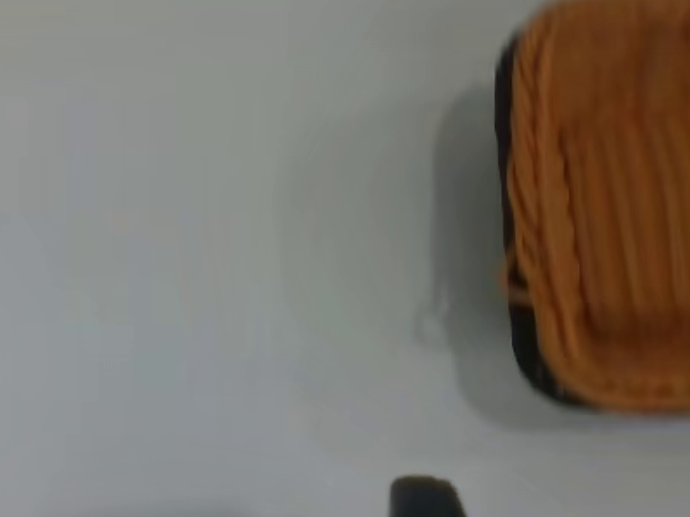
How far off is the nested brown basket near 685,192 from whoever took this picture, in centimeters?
58 cm
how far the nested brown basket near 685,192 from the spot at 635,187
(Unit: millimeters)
27 mm
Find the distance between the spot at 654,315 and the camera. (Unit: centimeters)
56 cm
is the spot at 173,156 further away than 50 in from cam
No
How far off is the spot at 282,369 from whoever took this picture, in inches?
23 in
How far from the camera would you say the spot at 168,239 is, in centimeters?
60 cm
